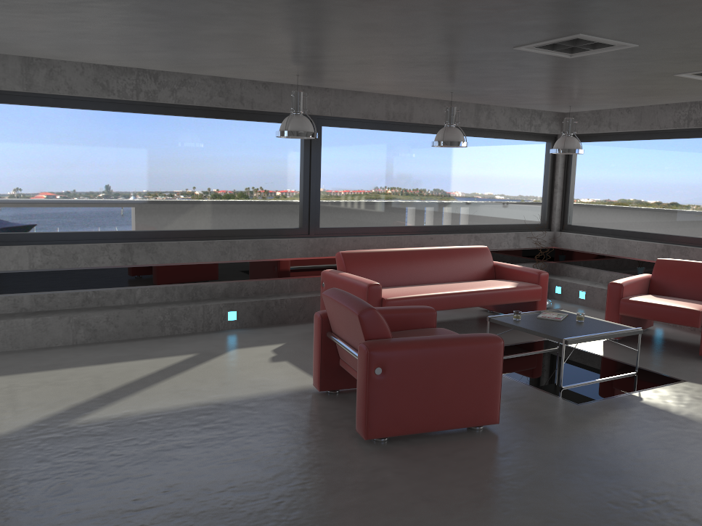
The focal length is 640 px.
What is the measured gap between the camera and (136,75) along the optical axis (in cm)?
665

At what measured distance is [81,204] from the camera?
668cm

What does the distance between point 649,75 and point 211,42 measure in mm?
3588

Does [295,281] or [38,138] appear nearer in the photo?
[38,138]

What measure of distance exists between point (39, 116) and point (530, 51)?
15.5ft

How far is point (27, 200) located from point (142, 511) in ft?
14.0

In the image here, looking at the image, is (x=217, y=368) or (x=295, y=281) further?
(x=295, y=281)

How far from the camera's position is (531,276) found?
783 centimetres

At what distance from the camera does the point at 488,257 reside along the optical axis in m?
8.34

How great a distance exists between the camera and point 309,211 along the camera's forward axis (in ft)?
26.2

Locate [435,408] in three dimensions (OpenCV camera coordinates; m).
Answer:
(0.57, 0.98, 4.32)

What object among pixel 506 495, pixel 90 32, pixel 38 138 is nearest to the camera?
pixel 506 495

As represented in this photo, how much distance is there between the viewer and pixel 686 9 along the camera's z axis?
3344 mm

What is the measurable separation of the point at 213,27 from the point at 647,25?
2.58 meters

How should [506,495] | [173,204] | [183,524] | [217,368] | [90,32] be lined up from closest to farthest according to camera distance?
1. [183,524]
2. [506,495]
3. [90,32]
4. [217,368]
5. [173,204]

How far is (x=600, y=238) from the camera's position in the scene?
937 cm

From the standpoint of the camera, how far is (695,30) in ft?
12.5

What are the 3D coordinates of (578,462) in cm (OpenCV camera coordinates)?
(143, 125, 406)

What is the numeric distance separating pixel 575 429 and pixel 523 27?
275cm

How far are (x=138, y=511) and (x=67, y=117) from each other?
4.60 meters

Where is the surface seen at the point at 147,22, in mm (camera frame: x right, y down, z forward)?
(-1254, -1477, 3945)

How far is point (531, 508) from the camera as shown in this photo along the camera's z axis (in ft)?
11.4

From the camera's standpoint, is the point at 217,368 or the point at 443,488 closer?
the point at 443,488
